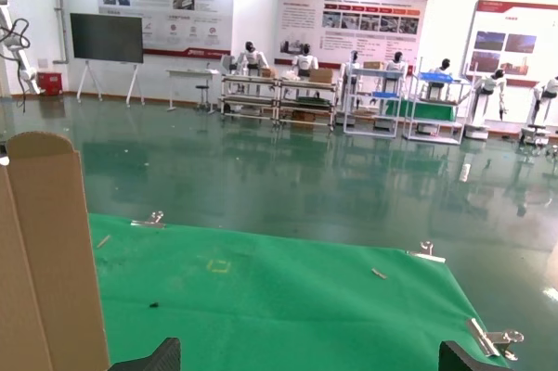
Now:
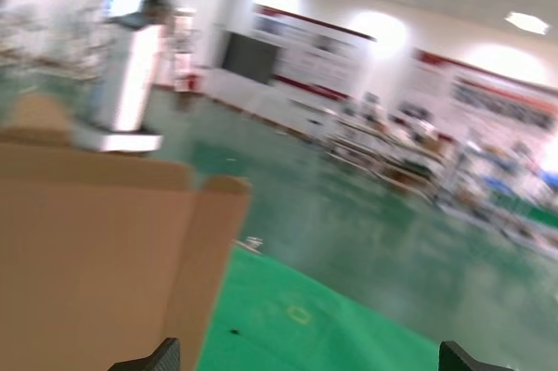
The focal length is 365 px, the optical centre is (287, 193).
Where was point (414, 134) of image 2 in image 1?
[302, 71]
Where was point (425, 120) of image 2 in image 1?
[308, 54]
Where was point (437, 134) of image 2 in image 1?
[324, 65]
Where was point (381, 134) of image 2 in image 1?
[269, 79]
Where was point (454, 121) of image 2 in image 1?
[335, 48]
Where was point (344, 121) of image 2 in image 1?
[231, 77]
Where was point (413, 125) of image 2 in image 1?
[298, 62]
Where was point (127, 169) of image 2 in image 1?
out of view
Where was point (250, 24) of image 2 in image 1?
[96, 0]
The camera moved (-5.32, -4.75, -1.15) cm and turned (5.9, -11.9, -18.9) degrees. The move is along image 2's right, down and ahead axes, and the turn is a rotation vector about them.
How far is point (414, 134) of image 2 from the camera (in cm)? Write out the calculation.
In image 1: (302, 71)
Lens distortion: small
With the camera's turn undone = (302, 71) rotated by (-5.9, 11.9, 18.9) degrees = (411, 131)
Shift in x = 411 − 414 = -3 px, too small to triangulate
Estimated depth ≈ 483.3 cm
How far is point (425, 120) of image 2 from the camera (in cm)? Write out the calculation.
In image 1: (308, 54)
Lens distortion: small
With the camera's turn undone = (308, 54) rotated by (-5.9, 11.9, 18.9) degrees = (422, 117)
Shift in x = 422 − 425 = -3 px, too small to triangulate
Estimated depth ≈ 488.3 cm
